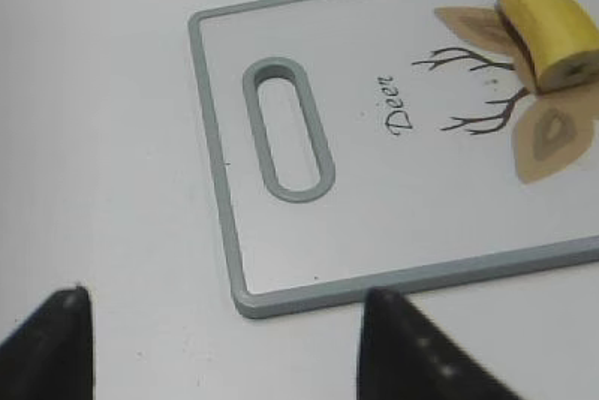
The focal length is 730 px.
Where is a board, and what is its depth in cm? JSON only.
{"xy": [388, 155], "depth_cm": 39.7}
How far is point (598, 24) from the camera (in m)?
0.439
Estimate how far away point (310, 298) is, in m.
0.349
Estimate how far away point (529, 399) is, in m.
0.316
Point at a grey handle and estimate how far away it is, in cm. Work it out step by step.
Pixel: (268, 69)
Edges: (254, 140), (320, 120)
Apparent size = √((320 - 254)² + (140 - 120)²) = 69 px
True size ≈ 3.9 cm
Depth = focal length · true size / apparent size = 730 · 3.9 / 69 = 41.3 cm
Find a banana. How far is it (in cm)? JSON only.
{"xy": [563, 42], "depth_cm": 39.5}
